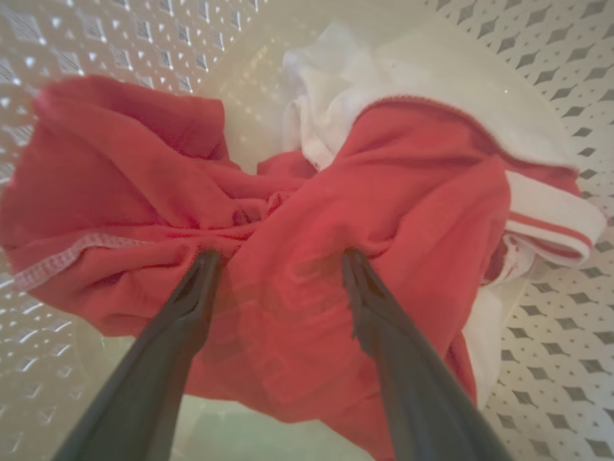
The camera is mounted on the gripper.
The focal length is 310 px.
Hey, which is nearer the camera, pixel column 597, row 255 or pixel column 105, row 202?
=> Pixel column 105, row 202
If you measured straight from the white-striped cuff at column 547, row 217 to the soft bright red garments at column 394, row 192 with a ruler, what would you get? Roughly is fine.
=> 7 centimeters
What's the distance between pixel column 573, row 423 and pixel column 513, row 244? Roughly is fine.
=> 7 centimeters
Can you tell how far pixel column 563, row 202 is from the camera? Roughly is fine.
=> 12 centimeters
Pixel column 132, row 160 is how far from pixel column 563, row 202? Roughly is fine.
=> 16 centimeters
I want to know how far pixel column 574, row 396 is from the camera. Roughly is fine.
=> 12 centimeters
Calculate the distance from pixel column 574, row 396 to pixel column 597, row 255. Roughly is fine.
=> 6 centimeters
